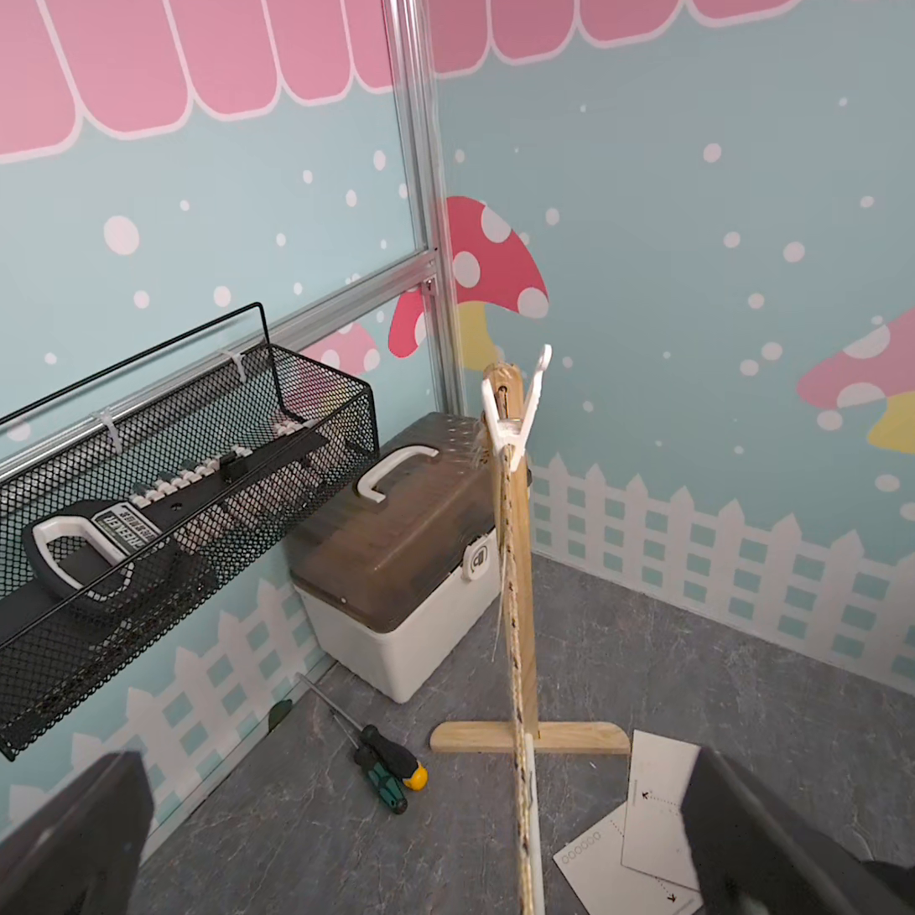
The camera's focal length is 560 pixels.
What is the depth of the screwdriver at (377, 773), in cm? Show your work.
True size ≈ 14.1 cm
Opposite edges: (337, 718), (404, 811)
Apparent size = √((404 − 337)² + (811 − 718)²) = 115 px
Depth = focal length × true size / apparent size = 560 × 14.1 / 115 = 68.7 cm
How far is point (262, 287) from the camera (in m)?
0.63
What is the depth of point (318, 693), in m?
0.75
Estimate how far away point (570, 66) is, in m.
0.59
